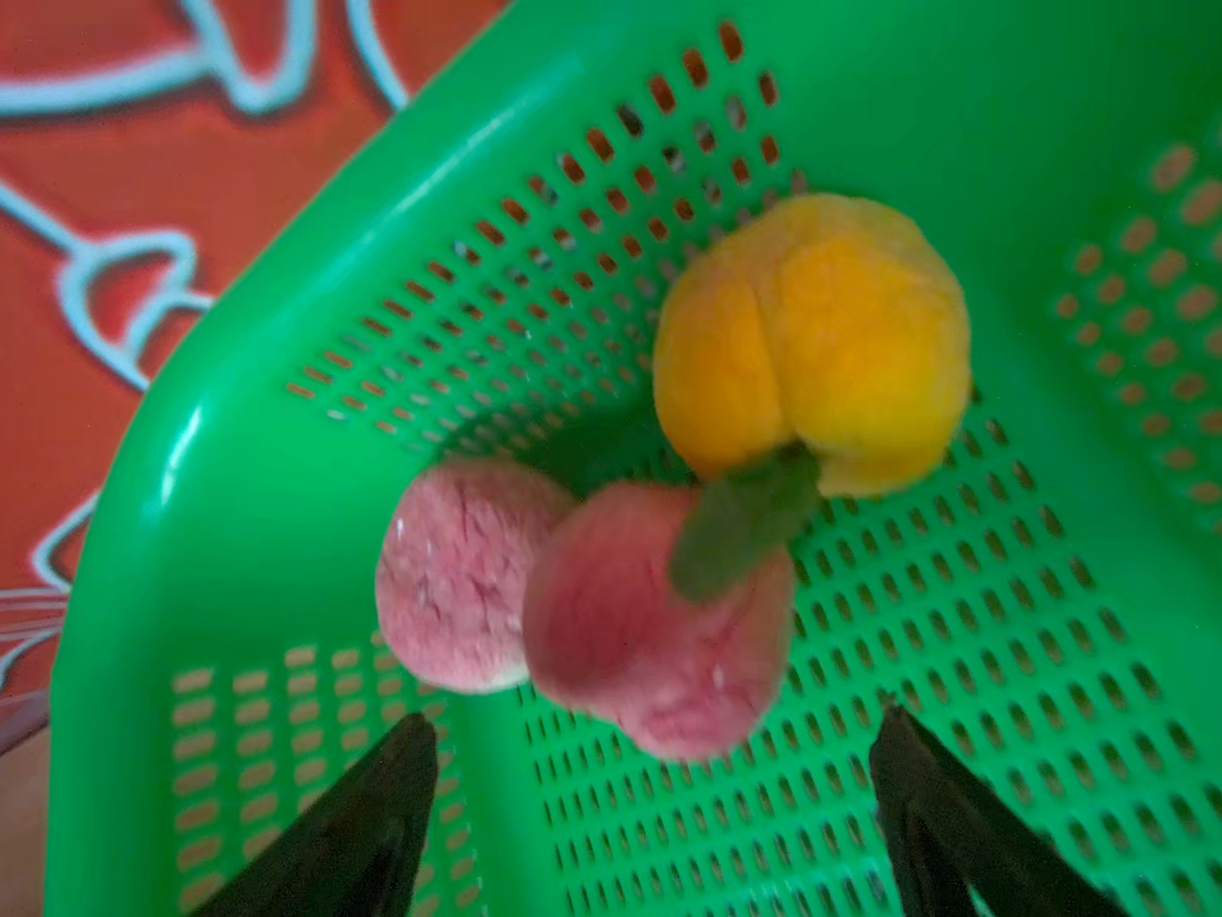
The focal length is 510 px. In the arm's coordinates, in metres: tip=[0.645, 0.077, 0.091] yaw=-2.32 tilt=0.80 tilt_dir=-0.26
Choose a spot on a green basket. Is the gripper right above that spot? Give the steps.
Green basket: at (1123, 600)
Spot straight below the gripper: (685, 723)
Error right in the picture ≈ 0.086 m
Error up in the picture ≈ 0.023 m
Picture right, in the arm's axes = (cos(yaw), sin(yaw)) = (cos(-2.32), sin(-2.32)) = (-0.681, -0.732)
Picture up, in the arm's axes = (-sin(yaw), cos(yaw)) = (0.732, -0.681)
Move = error right × picture right + error up × picture up = 0.086 × (-0.681, -0.732) + 0.023 × (0.732, -0.681) = (-0.042, -0.079) m
Goal = tip + move = (0.645, 0.077) + (-0.042, -0.079) = (0.603, -0.002) m
Distance to move = √((-0.042)² + (-0.079)²) = 0.089 m
Lined up (within 0.02 m)? 0.089 ≥ 0.02, so no
